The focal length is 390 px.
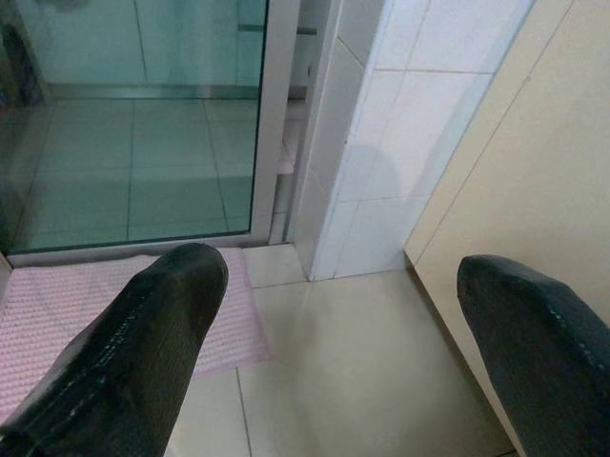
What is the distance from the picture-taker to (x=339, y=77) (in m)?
0.65

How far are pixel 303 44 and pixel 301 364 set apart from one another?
0.65m

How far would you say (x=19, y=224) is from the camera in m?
0.90

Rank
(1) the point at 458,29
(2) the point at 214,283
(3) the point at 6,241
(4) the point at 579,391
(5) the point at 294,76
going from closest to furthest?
(4) the point at 579,391 → (2) the point at 214,283 → (1) the point at 458,29 → (5) the point at 294,76 → (3) the point at 6,241

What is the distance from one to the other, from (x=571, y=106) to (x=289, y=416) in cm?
74.1

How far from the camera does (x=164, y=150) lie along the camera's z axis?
0.88m

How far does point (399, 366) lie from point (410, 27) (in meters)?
0.69

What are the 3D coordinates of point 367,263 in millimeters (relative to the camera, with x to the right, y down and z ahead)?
(149, 90, 999)

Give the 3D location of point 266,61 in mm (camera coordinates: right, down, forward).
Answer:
(-74, -289, 673)

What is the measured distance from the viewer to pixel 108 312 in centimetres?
6.7

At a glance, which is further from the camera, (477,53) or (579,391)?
(477,53)

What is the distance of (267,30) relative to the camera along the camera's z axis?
0.63 metres

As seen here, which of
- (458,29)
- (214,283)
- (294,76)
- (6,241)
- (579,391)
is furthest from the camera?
(6,241)

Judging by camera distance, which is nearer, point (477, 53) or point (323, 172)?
point (477, 53)

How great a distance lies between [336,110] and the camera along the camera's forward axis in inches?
27.00

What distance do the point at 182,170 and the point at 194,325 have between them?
0.88m

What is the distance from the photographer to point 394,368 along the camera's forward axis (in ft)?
2.89

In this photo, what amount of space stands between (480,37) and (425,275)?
1.735ft

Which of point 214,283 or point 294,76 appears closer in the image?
point 214,283

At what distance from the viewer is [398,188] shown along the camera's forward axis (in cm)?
81.1

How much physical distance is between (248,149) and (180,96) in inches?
6.87

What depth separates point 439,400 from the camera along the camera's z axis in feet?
2.81

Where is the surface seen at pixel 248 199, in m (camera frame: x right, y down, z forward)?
(-0.150, -0.070, 0.960)
